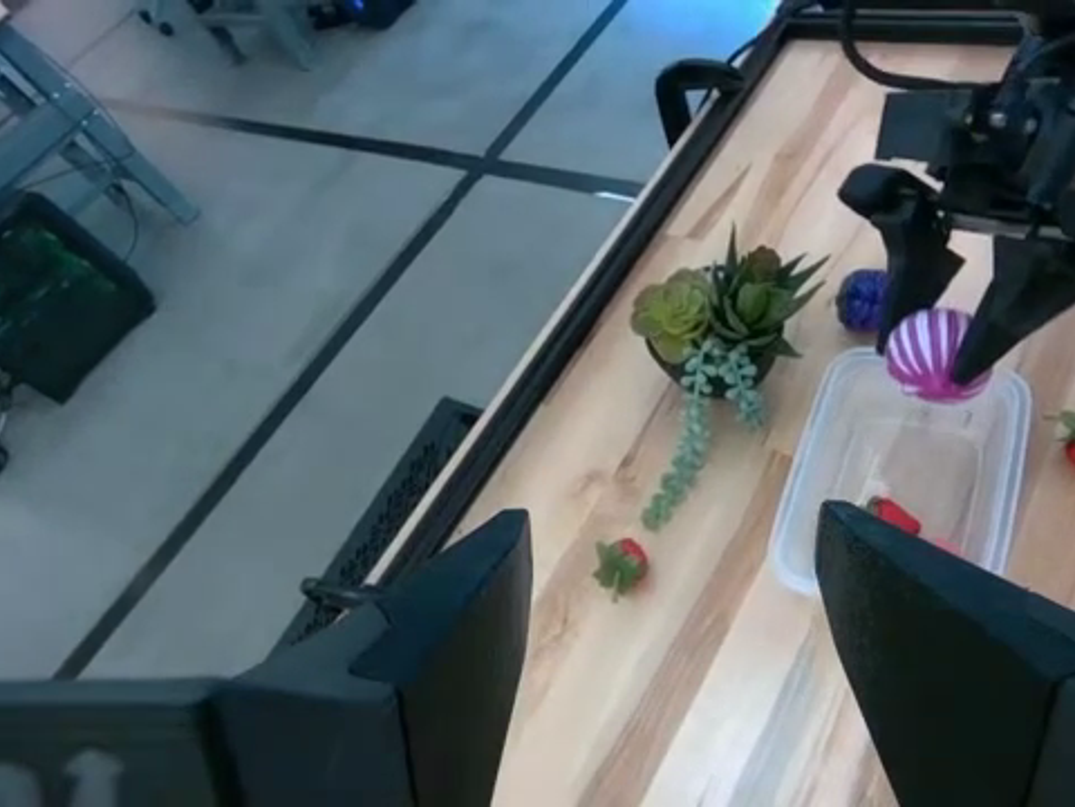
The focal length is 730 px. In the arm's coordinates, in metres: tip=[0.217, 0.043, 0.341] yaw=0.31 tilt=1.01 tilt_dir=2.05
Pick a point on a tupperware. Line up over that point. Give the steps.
Tupperware: pixel (932, 456)
Where the gripper would land: below the image
Gap right in the image ~ 0.123 m
Gap up in the image ~ 0.211 m
Image right, in the arm's axes = (cos(yaw), sin(yaw)) = (cos(0.31), sin(0.31)) = (0.952, 0.305)
Image up, in the arm's axes = (-sin(yaw), cos(yaw)) = (-0.305, 0.952)
Move = gap right * image right + gap up * image up = 0.123 * (0.952, 0.305) + 0.211 * (-0.305, 0.952) = (0.053, 0.238) m
Target = tip + move = (0.217, 0.043) + (0.053, 0.238) = (0.270, 0.281) m
Length of the move = sqrt(0.053**2 + 0.238**2) = 0.244 m
Lined up to begin with (within 0.02 m)? 0.244 >= 0.02, so no
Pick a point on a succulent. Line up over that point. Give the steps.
Succulent: pixel (677, 301)
Where the gripper would land: below the image
Gap right in the image ~ -0.028 m
Gap up in the image ~ 0.319 m
Image right, in the arm's axes = (cos(yaw), sin(yaw)) = (cos(0.31), sin(0.31)) = (0.952, 0.305)
Image up, in the arm's axes = (-sin(yaw), cos(yaw)) = (-0.305, 0.952)
Move = gap right * image right + gap up * image up = -0.028 * (0.952, 0.305) + 0.319 * (-0.305, 0.952) = (-0.124, 0.295) m
Target = tip + move = (0.217, 0.043) + (-0.124, 0.295) = (0.093, 0.338) m
Length of the move = sqrt((-0.124)**2 + 0.295**2) = 0.320 m
Lined up to begin with (within 0.02 m)? 0.320 >= 0.02, so no
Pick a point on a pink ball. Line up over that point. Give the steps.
Pink ball: pixel (921, 348)
Where the gripper would land: below the image
Gap right in the image ~ 0.104 m
Gap up in the image ~ 0.205 m
Image right, in the arm's axes = (cos(yaw), sin(yaw)) = (cos(0.31), sin(0.31)) = (0.952, 0.305)
Image up, in the arm's axes = (-sin(yaw), cos(yaw)) = (-0.305, 0.952)
Move = gap right * image right + gap up * image up = 0.104 * (0.952, 0.305) + 0.205 * (-0.305, 0.952) = (0.036, 0.227) m
Target = tip + move = (0.217, 0.043) + (0.036, 0.227) = (0.253, 0.270) m
Length of the move = sqrt(0.036**2 + 0.227**2) = 0.230 m
Lined up to begin with (within 0.02 m)? 0.230 >= 0.02, so no
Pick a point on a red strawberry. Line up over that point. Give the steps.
Red strawberry: pixel (623, 559)
Where the gripper would land: below the image
Gap right in the image ~ -0.084 m
Gap up in the image ~ 0.156 m
Image right, in the arm's axes = (cos(yaw), sin(yaw)) = (cos(0.31), sin(0.31)) = (0.952, 0.305)
Image up, in the arm's axes = (-sin(yaw), cos(yaw)) = (-0.305, 0.952)
Move = gap right * image right + gap up * image up = -0.084 * (0.952, 0.305) + 0.156 * (-0.305, 0.952) = (-0.128, 0.123) m
Target = tip + move = (0.217, 0.043) + (-0.128, 0.123) = (0.089, 0.166) m
Length of the move = sqrt((-0.128)**2 + 0.123**2) = 0.178 m
Lined up to begin with (within 0.02 m)? 0.178 >= 0.02, so no
